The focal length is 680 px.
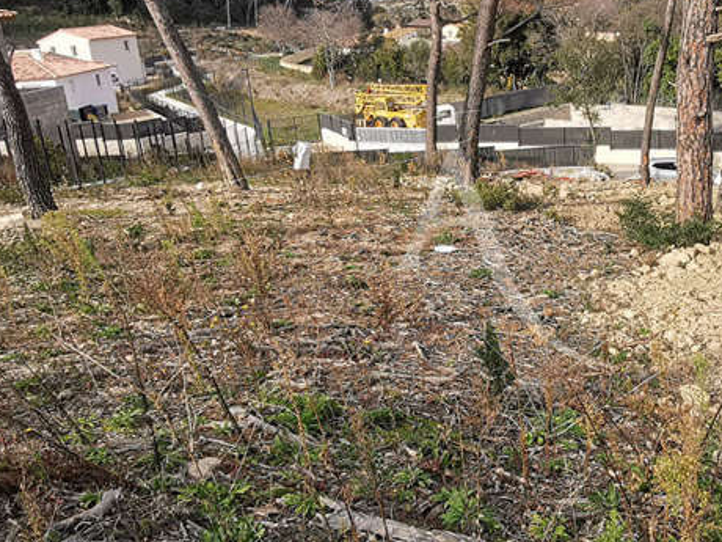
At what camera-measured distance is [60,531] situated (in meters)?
3.30

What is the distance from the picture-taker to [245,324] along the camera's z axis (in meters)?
5.48

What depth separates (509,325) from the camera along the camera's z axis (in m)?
5.76

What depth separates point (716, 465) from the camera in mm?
3541

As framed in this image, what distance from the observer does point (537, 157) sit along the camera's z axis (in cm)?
2689

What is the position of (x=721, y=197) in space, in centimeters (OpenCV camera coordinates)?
(615, -125, 1056)

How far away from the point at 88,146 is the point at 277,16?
106ft

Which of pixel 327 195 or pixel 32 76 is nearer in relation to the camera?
pixel 327 195

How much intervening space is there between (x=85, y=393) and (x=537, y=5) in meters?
24.6

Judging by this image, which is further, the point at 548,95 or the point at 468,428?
the point at 548,95

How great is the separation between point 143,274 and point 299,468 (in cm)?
252

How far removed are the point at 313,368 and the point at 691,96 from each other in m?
5.51

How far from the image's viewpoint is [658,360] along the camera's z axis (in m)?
4.34

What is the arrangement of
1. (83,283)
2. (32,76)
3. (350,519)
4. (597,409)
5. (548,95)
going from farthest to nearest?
(548,95) > (32,76) > (83,283) > (597,409) > (350,519)

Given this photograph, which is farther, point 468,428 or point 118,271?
point 118,271

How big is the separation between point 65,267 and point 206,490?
4546mm

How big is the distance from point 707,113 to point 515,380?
4.78m

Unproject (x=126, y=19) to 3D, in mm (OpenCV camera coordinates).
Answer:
(-17331, -19572, 57193)

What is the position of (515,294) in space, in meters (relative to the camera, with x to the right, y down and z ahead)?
(1.57, 0.23, 6.59)

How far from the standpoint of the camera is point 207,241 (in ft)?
27.8

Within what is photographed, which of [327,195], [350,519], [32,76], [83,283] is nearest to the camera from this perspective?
[350,519]

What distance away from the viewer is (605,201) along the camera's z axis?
11468 millimetres

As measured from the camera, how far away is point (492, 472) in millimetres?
3600
